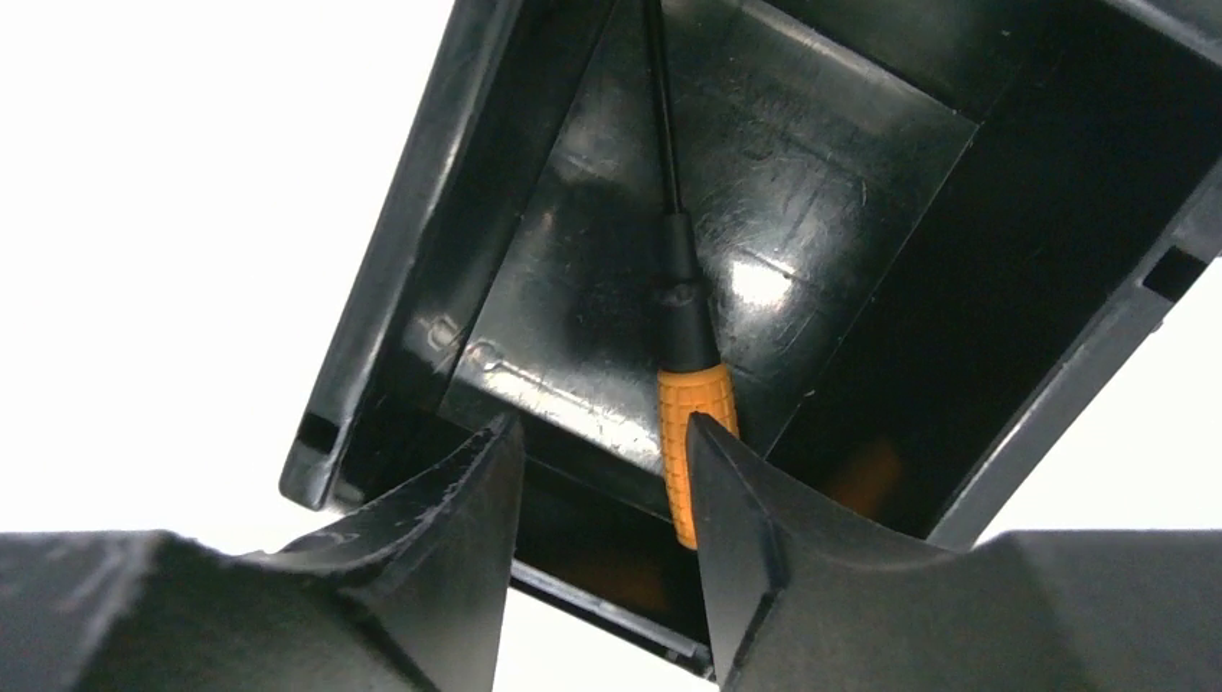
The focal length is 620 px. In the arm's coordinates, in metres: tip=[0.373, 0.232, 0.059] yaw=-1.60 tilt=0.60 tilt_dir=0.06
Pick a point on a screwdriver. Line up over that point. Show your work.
Screwdriver: pixel (698, 392)
Spot straight below the gripper: (617, 366)
Error right in the picture ≈ 0.024 m
Error up in the picture ≈ -0.006 m
Picture right, in the arm's axes = (cos(yaw), sin(yaw)) = (cos(-1.60), sin(-1.60)) = (-0.029, -1.000)
Picture up, in the arm's axes = (-sin(yaw), cos(yaw)) = (1.000, -0.029)
Move = error right × picture right + error up × picture up = 0.024 × (-0.029, -1.000) + (-0.006) × (1.000, -0.029) = (-0.007, -0.024) m
New position = tip + move = (0.373, 0.232) + (-0.007, -0.024) = (0.366, 0.208) m
Length of the move = √((-0.007)² + (-0.024)²) = 0.025 m
Lined up before moving (within 0.02 m)? 0.025 ≥ 0.02, so no
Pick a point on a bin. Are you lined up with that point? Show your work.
Bin: pixel (822, 173)
Spot straight below the gripper: (617, 366)
Error right in the picture ≈ 0.056 m
Error up in the picture ≈ 0.058 m
Picture right, in the arm's axes = (cos(yaw), sin(yaw)) = (cos(-1.60), sin(-1.60)) = (-0.029, -1.000)
Picture up, in the arm's axes = (-sin(yaw), cos(yaw)) = (1.000, -0.029)
Move = error right × picture right + error up × picture up = 0.056 × (-0.029, -1.000) + 0.058 × (1.000, -0.029) = (0.056, -0.058) m
New position = tip + move = (0.373, 0.232) + (0.056, -0.058) = (0.429, 0.174) m
Length of the move = √(0.056² + (-0.058)²) = 0.081 m
Lined up (within 0.02 m)? 0.081 ≥ 0.02, so no
